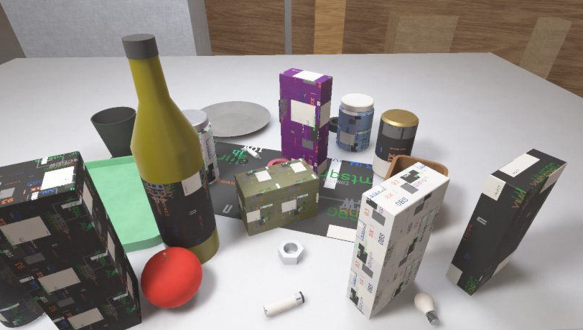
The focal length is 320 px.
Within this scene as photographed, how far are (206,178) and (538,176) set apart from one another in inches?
14.88

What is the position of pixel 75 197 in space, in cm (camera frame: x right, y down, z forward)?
(-18.2, 2.7, 26.7)

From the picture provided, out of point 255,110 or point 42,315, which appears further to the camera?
point 255,110

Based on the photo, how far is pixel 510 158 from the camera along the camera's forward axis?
668 millimetres

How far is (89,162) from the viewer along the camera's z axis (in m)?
0.629

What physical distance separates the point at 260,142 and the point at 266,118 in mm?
88

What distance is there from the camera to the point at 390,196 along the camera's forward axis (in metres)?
0.303

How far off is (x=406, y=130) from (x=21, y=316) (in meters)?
0.586

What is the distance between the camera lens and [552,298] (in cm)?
40.4

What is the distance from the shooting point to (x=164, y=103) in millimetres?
335

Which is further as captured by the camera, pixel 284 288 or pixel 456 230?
pixel 456 230

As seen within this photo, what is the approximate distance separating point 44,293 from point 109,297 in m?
0.058

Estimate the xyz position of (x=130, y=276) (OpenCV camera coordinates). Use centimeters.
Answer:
(-19.7, 13.6, 38.9)

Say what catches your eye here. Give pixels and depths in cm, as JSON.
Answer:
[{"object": "cup", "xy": [116, 131], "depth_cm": 62.2}, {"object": "plate", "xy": [236, 118], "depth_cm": 81.9}, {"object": "box", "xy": [305, 117], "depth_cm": 55.5}]

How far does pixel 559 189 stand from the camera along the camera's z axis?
0.583 m

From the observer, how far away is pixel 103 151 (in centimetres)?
69.8

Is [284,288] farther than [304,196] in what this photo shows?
No

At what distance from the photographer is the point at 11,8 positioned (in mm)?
1416
